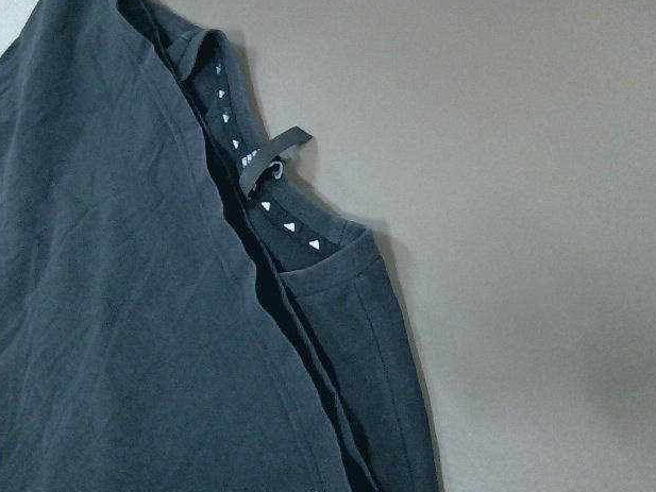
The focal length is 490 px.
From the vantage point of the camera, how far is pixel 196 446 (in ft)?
0.887

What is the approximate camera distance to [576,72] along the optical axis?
232mm

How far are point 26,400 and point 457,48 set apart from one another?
1.156 feet

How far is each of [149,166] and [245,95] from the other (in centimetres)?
8.2

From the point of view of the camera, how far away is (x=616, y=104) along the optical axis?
0.221 meters

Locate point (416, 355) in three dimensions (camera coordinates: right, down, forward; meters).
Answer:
(0.043, 0.053, 0.239)

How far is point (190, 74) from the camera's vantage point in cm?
34.6

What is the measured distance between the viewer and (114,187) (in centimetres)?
34.4

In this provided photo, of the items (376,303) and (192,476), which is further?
(192,476)

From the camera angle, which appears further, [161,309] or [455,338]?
[161,309]

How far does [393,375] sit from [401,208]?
0.085m

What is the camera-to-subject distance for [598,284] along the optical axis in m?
0.209

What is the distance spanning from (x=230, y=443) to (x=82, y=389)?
0.378 ft

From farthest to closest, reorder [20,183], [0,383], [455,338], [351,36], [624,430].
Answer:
[20,183] > [0,383] > [351,36] > [455,338] > [624,430]

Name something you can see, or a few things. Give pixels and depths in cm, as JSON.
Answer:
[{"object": "dark inner neck tape", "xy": [256, 197], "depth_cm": 28.8}]

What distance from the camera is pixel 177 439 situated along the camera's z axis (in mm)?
276

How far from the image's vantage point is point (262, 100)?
31.9 cm

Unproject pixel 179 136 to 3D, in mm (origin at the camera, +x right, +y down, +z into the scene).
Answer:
(-99, -73, 329)
